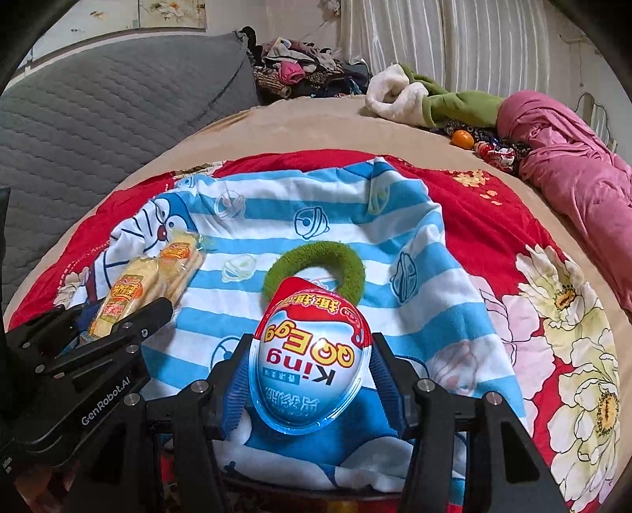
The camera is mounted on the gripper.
Query: Distance of the plastic egg at (311, 355) from camera < 0.04 metres? Reply YES or NO.
Result: NO.
Query: How much further away from here is pixel (171, 199) than pixel (138, 362) (m)? Tell me briefly.
Result: Estimated 0.149 metres.
Query: What's the 3D distance the plastic egg at (311, 355) to pixel (275, 182) (m)? Tell me briefly.
Result: Estimated: 0.192 metres.
Query: Pixel (503, 272) — depth (m)? Tell me briefly.
Result: About 0.186 metres.
Query: Which is the closer of the two, pixel (323, 465) or pixel (273, 81)? Answer in a sentence.
Result: That would be pixel (323, 465).
Query: Compute the norm of the vector from pixel (356, 113) to pixel (273, 81). (Unit: m) Tell me briefly.
Result: roughly 0.815 metres
Query: Depth reading at pixel (275, 182) (m)? Answer in a sentence.
Result: The camera is 0.227 metres from pixel (275, 182).
